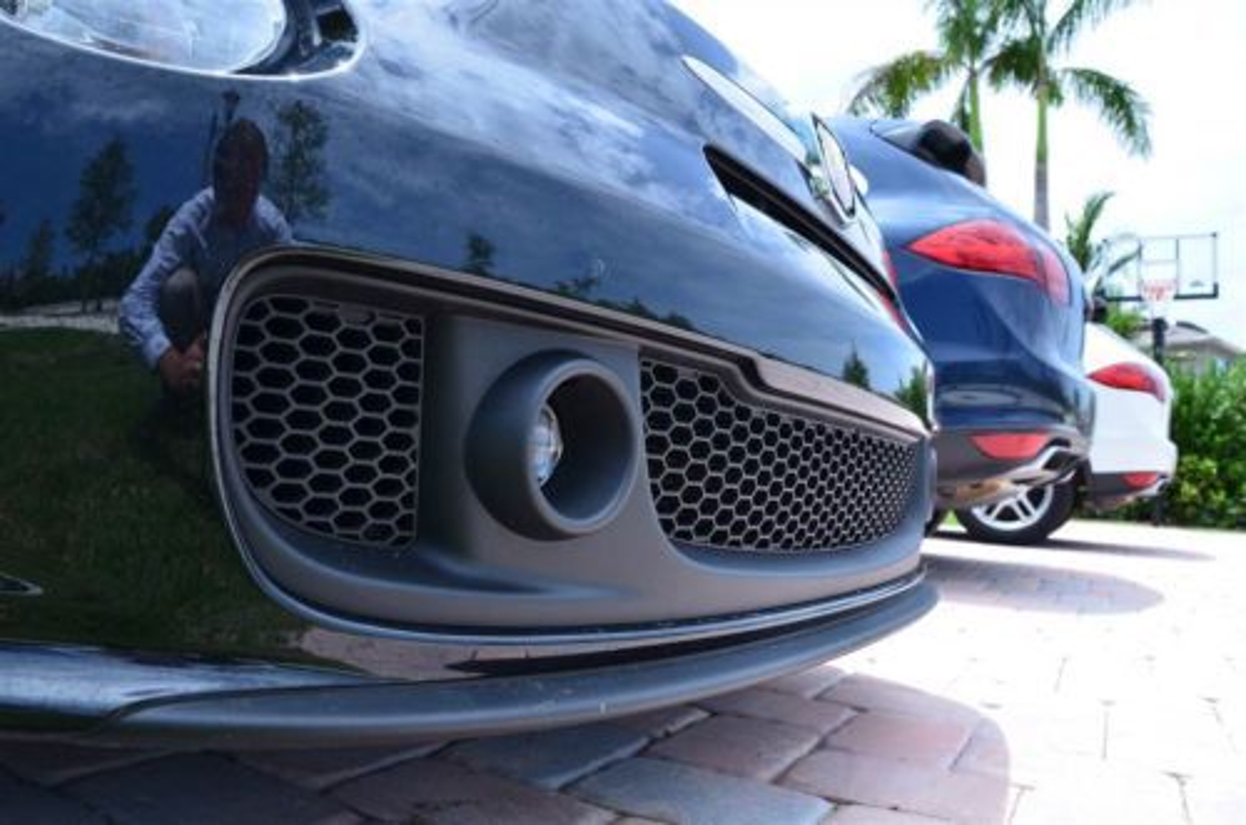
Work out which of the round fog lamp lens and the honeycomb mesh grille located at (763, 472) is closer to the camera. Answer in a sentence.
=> Out of the round fog lamp lens and the honeycomb mesh grille located at (763, 472), closest to the camera is the round fog lamp lens.
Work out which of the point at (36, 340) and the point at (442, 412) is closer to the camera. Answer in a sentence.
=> Out of the point at (36, 340) and the point at (442, 412), closest to the camera is the point at (36, 340).
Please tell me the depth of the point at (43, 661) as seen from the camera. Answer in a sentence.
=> The estimated depth of the point at (43, 661) from the camera is 1.17 metres.
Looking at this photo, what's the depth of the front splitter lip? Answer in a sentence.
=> In this image, the depth of the front splitter lip is roughly 1.33 metres.
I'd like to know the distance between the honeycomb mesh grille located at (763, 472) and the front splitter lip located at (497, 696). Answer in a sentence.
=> A straight line from the honeycomb mesh grille located at (763, 472) to the front splitter lip located at (497, 696) would be 0.55 metres long.
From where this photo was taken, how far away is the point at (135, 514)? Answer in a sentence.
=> The camera is separated from the point at (135, 514) by 1.18 metres.
